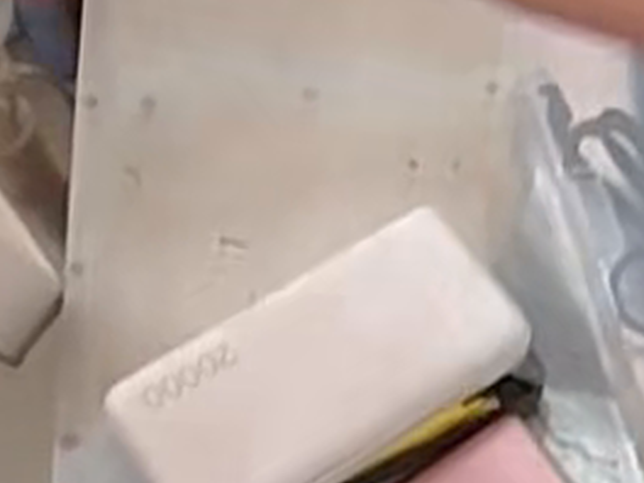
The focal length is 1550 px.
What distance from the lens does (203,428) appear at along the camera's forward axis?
20.56 inches

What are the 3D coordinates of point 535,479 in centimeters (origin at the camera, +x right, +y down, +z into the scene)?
(7.6, 8.5, 54.8)

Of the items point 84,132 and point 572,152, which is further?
point 84,132

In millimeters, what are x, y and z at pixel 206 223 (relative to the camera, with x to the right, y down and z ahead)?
(-45, -7, 630)

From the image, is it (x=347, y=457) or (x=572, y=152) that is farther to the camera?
(x=572, y=152)

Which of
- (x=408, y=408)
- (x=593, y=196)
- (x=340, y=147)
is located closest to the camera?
(x=408, y=408)

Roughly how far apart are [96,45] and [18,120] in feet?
0.295

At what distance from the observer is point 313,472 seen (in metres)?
0.514

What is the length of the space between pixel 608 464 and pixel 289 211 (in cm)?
16.6

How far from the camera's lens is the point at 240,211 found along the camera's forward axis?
633 mm

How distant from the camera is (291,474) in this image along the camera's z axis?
0.513m

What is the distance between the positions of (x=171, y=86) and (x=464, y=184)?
131mm

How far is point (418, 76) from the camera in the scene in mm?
657

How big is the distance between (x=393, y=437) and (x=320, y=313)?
0.165 ft

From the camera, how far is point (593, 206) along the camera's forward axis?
1.924 feet

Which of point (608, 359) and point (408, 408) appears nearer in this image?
point (408, 408)

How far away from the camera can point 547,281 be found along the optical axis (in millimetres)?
609

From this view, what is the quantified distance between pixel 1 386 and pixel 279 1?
0.992 metres

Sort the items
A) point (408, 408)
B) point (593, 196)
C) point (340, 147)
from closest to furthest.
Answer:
point (408, 408) → point (593, 196) → point (340, 147)

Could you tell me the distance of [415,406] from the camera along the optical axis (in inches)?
20.71

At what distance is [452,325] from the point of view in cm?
52.6

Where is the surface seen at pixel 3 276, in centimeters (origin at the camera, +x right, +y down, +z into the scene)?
(-11.4, 1.3, 58.1)

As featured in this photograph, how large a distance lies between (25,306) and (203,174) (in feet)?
0.290
